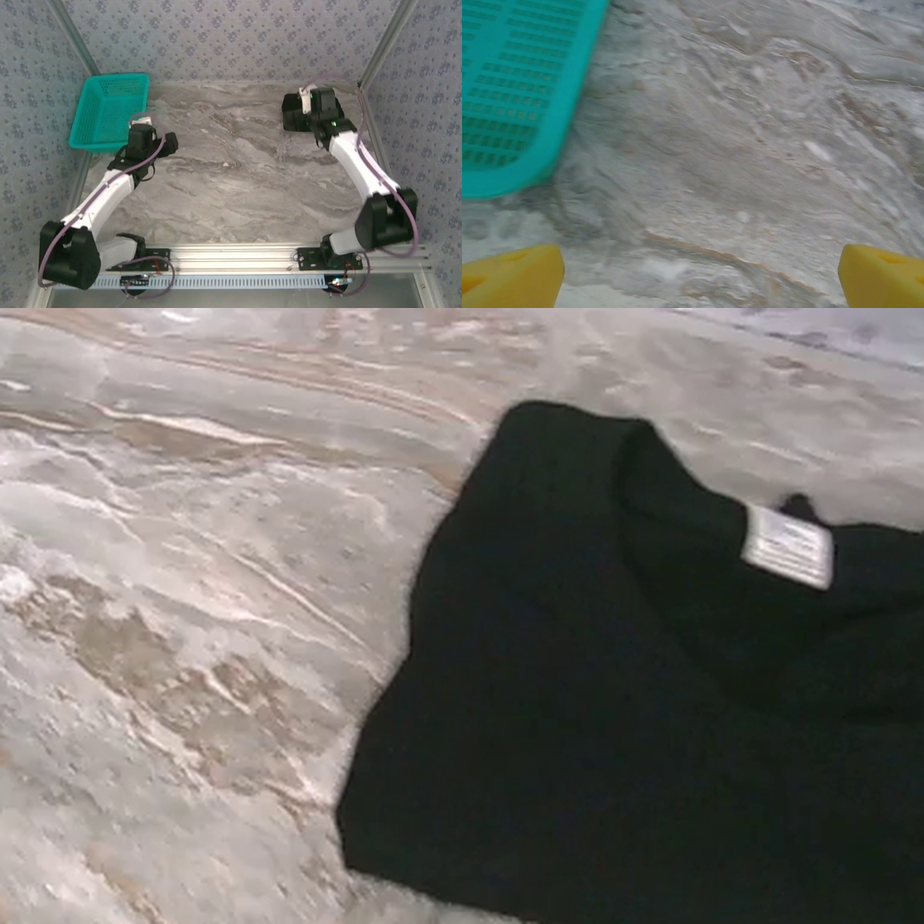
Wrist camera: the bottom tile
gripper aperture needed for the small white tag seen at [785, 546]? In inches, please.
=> 1.2 inches
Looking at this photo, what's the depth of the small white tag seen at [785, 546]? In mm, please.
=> 315 millimetres
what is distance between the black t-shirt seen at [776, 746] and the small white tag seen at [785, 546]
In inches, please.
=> 2.9 inches
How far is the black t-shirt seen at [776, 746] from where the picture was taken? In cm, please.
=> 28.5 centimetres
